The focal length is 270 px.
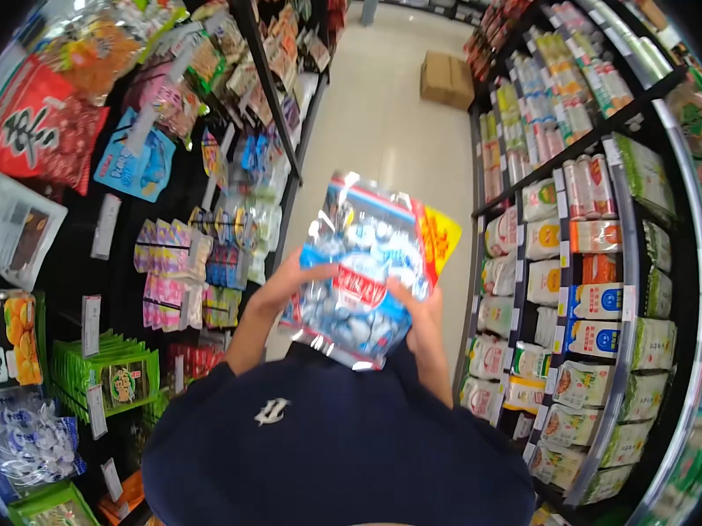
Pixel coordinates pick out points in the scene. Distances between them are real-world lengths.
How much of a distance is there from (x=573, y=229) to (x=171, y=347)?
163.8cm

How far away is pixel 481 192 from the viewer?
1.540 metres

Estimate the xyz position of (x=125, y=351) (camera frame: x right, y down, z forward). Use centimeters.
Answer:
(-53.4, 19.8, 44.9)

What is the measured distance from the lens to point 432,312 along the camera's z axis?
0.353 m

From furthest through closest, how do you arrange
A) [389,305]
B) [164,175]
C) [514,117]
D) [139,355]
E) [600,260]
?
[514,117]
[600,260]
[164,175]
[139,355]
[389,305]

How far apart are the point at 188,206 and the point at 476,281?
1.521 metres

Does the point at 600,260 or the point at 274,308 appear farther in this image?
the point at 600,260

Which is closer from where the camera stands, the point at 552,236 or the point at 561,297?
the point at 561,297

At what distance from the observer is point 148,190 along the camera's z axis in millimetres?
489

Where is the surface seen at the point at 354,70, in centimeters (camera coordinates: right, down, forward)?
(3.2, -140.0, 159.8)

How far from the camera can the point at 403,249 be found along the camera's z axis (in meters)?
0.374

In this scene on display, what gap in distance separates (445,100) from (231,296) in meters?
1.784

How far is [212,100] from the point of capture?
2.648ft

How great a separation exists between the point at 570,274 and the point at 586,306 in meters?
0.133

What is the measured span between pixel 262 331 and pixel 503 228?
1301mm

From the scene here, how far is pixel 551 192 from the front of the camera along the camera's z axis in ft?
2.872

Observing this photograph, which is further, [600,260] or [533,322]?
[533,322]

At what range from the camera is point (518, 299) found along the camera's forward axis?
3.262ft

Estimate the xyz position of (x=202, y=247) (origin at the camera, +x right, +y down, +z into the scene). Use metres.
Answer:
(-0.484, -0.058, 0.793)

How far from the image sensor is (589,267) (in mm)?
686

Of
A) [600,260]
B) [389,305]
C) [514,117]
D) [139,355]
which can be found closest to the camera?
[389,305]

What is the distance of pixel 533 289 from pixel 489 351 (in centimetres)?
41.3

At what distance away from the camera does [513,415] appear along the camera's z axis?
922 millimetres
